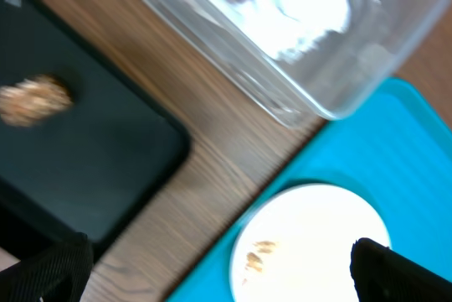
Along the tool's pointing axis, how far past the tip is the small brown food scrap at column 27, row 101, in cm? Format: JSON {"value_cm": 16.5}
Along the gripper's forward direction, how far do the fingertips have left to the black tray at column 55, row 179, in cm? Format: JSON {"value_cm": 16.2}
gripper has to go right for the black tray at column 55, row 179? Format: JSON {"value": false}
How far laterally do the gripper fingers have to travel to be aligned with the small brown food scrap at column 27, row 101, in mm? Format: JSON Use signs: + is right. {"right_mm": -174}
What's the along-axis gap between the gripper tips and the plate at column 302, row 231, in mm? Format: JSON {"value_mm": 169}
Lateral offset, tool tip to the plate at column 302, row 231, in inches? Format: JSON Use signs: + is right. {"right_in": 3.6}
